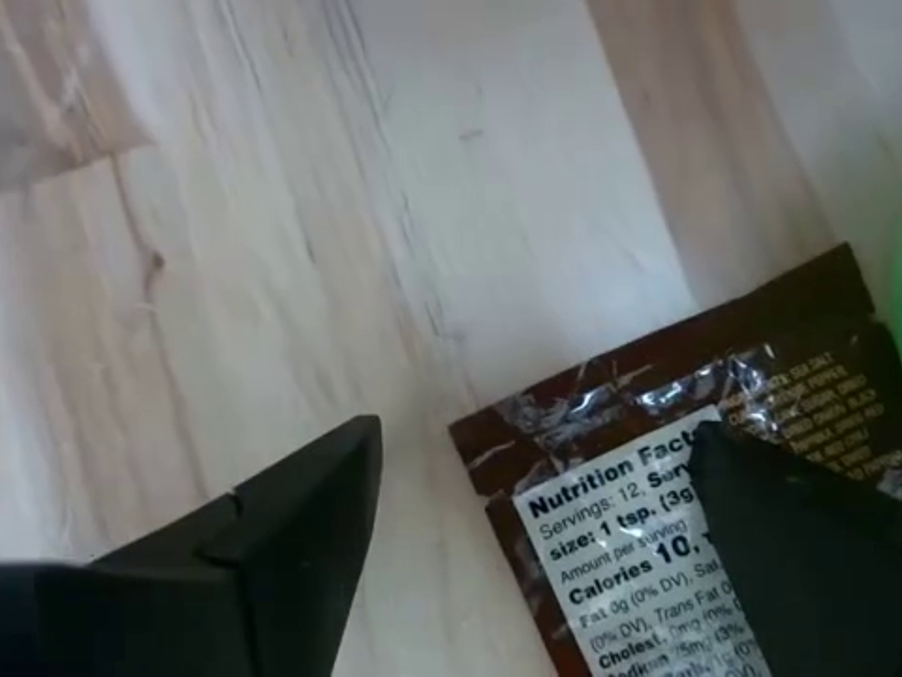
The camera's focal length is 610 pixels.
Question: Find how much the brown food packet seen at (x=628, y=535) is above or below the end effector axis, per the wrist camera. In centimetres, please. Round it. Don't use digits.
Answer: down by one centimetre

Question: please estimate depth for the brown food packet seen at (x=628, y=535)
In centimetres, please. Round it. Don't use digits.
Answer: ten centimetres

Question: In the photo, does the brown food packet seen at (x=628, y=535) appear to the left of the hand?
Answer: no

